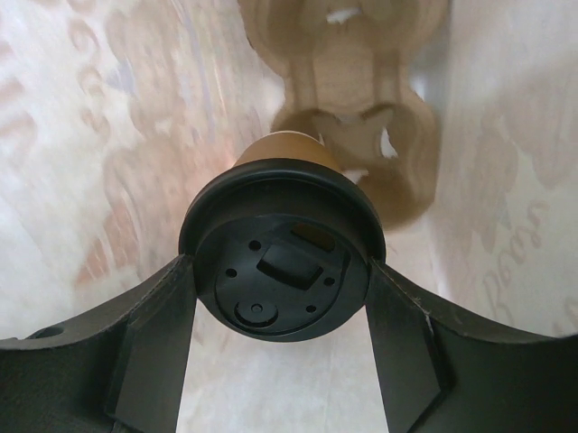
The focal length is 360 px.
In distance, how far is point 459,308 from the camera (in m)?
0.089

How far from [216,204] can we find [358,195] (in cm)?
5.4

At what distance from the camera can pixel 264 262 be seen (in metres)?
0.137

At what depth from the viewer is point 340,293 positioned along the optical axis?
14.1 centimetres

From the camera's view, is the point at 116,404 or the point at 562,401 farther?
the point at 116,404

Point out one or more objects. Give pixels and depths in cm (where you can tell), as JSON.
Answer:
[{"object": "cardboard cup holder", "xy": [361, 153]}, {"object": "white paper bag", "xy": [108, 162]}, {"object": "takeout coffee", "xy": [275, 271], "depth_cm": 13.9}]

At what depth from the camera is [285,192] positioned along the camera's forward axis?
12.8 centimetres

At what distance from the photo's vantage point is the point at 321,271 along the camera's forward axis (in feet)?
0.448

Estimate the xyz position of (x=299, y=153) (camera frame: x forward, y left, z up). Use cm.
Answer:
(16.1, -0.4, 2.9)

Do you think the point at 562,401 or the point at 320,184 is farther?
the point at 320,184

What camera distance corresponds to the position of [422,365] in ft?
0.264

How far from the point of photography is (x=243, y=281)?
141 millimetres

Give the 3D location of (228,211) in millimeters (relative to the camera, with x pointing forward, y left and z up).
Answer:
(127, 22, 3)

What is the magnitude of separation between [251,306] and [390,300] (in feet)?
0.210

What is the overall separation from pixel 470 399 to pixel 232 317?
4.18 inches

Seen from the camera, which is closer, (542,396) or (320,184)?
(542,396)

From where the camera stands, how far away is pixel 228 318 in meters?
0.153

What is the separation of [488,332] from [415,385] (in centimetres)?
2.5
